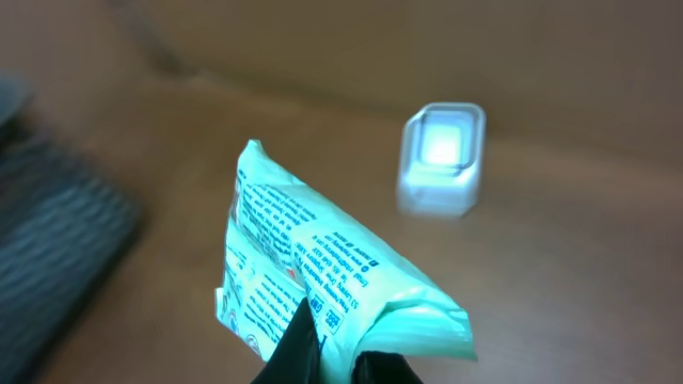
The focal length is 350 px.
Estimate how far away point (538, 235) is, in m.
0.439
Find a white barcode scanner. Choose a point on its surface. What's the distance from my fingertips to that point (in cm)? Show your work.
Where the fingertips would meet: pixel (337, 317), depth ≈ 9.5 cm
White barcode scanner: pixel (442, 147), depth ≈ 45.9 cm
Ahead = object depth − fingertip depth = 45.9 − 9.5 = 36.4 cm
Right of the fingertips ≈ 13.8 cm
Down from the fingertips ≈ -9.2 cm
Straight-line distance = √(ahead² + right² + down²) = √(36.4² + 13.8² + (-9.2)²) = 40.0 cm
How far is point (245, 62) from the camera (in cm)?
69.5
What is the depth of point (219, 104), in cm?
75.7
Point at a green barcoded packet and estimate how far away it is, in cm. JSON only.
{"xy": [302, 252], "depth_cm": 9.1}
